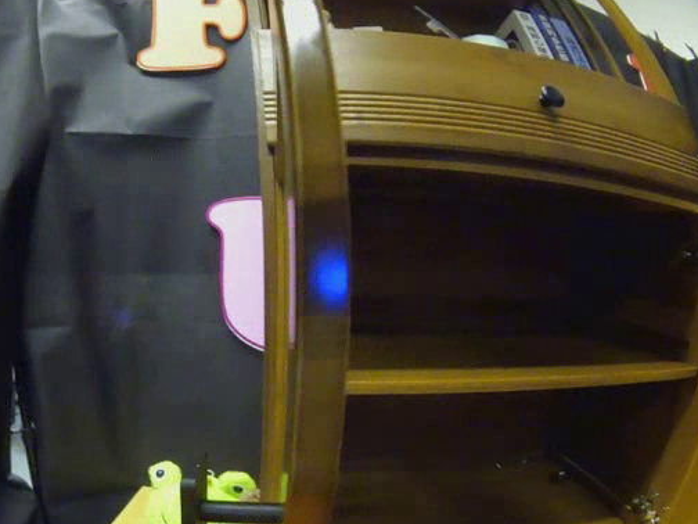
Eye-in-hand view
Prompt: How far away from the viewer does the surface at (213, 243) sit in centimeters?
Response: The z-distance from the camera to the surface at (213, 243) is 74.4 cm.

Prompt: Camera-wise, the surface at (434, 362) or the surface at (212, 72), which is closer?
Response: Of the surface at (434, 362) and the surface at (212, 72), the one in front from the camera's view is the surface at (434, 362).

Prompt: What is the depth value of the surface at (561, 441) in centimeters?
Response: In this image, the depth of the surface at (561, 441) is roughly 73.6 cm.

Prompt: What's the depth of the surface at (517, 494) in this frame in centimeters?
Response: The camera's distance to the surface at (517, 494) comes out to 59.1 cm.

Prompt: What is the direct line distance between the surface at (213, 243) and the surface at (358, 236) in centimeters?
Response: From the surface at (213, 243) to the surface at (358, 236) it is 25.2 cm.

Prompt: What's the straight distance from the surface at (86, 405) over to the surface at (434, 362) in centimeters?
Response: In the real scene, the surface at (86, 405) and the surface at (434, 362) are separated by 56.2 cm, point to point.

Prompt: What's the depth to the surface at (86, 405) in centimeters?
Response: Seen from the camera, the surface at (86, 405) lies at a depth of 60.4 cm.

